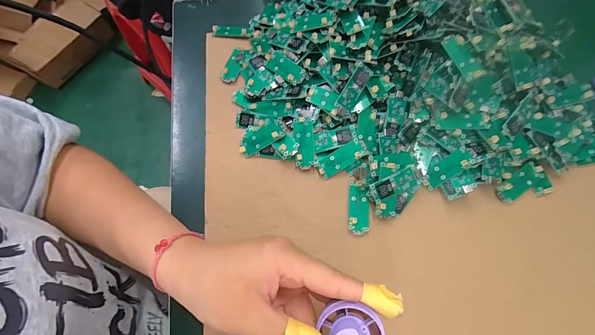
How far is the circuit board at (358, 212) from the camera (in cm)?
27.8
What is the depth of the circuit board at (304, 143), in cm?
29.3
